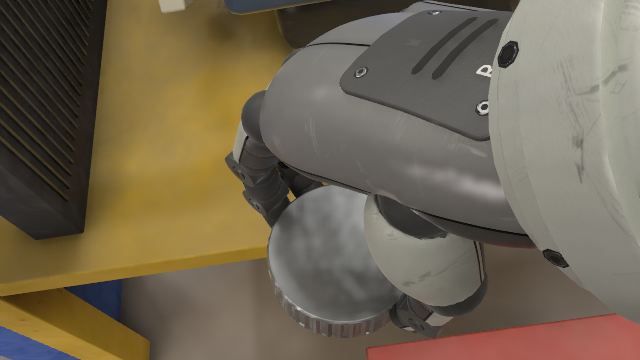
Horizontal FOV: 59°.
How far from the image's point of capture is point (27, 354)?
81.6cm

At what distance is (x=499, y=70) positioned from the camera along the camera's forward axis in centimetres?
8.1

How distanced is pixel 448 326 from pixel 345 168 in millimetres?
829

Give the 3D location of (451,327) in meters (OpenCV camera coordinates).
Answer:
(0.205, 0.230, 0.889)

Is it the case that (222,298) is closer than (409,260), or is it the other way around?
(409,260)

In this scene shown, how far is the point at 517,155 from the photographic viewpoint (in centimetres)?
7.8

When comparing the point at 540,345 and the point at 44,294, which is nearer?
the point at 540,345

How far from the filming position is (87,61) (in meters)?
0.61

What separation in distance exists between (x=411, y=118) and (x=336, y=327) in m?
0.10

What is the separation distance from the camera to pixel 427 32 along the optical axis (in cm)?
11.9

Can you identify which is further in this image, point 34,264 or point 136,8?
point 136,8

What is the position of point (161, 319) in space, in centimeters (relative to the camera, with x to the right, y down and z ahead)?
(-26.4, 23.2, 94.9)

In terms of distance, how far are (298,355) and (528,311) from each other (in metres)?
0.37

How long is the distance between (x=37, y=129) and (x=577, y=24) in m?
0.50

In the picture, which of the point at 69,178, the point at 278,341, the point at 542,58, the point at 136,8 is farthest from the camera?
the point at 278,341

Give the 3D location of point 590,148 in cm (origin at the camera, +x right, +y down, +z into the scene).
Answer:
(3.1, -0.4, 6.4)

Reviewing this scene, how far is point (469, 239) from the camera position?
11.1 cm

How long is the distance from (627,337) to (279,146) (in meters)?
0.53

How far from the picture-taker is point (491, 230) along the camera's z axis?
0.332 feet

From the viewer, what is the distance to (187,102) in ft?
2.01

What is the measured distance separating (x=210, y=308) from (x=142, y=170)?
433 mm

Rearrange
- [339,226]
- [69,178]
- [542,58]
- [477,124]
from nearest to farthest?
[542,58]
[477,124]
[339,226]
[69,178]

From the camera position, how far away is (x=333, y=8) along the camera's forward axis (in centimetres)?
55.0
